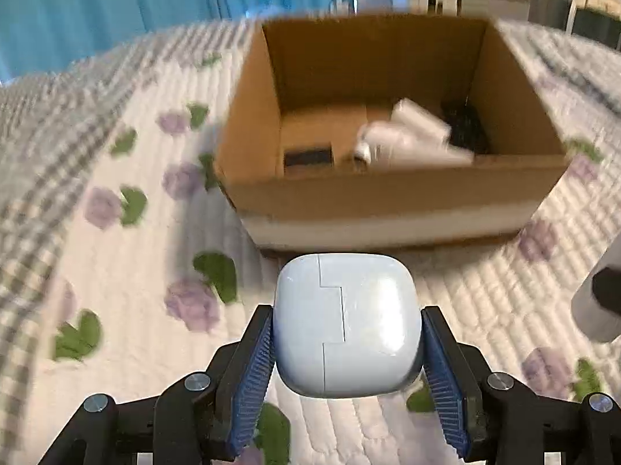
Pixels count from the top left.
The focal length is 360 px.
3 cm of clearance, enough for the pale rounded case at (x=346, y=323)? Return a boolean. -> False
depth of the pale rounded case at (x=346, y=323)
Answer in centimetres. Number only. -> 10.1
